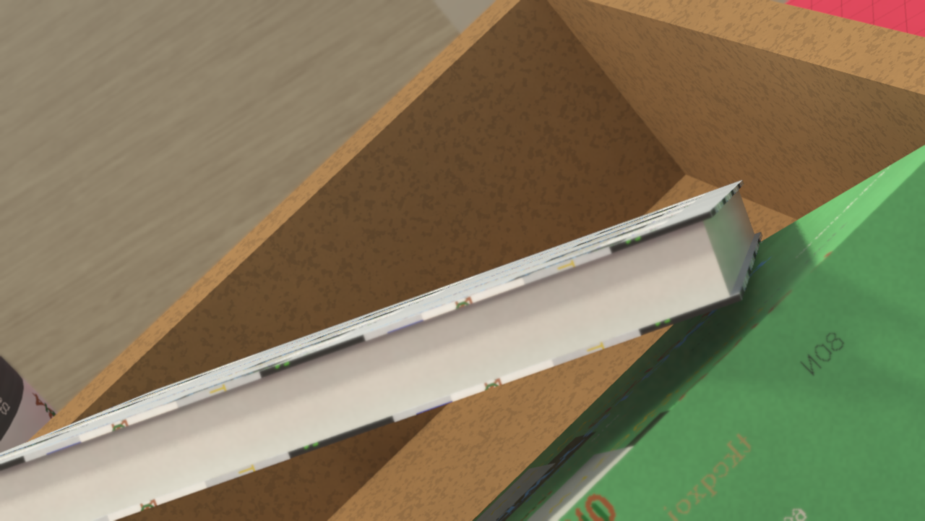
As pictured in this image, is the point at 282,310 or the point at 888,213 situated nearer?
the point at 888,213

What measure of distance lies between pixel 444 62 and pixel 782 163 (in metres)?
0.110

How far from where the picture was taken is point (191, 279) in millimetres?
3460

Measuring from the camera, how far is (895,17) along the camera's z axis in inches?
27.75

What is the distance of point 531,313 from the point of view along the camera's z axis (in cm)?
36.0

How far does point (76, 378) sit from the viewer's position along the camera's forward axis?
3.461 metres

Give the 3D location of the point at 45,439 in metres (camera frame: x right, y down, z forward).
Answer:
(-0.074, 0.032, 0.443)

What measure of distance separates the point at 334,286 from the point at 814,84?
178 mm

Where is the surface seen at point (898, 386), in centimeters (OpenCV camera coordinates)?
(6.3, 1.8, 36.1)

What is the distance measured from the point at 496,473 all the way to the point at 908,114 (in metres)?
0.181

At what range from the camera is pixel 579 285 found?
1.178 feet

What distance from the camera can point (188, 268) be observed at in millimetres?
3499

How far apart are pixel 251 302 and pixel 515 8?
0.107 meters

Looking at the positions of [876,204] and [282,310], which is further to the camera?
[282,310]

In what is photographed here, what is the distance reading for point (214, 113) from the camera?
12.946ft

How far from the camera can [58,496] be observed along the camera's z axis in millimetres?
371

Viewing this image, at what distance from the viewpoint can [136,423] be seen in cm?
36.9

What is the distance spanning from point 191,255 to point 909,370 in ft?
10.509

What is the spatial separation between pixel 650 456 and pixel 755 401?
1.7 centimetres

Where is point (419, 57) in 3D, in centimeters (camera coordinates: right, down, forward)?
(-6.1, -28.6, 353.7)
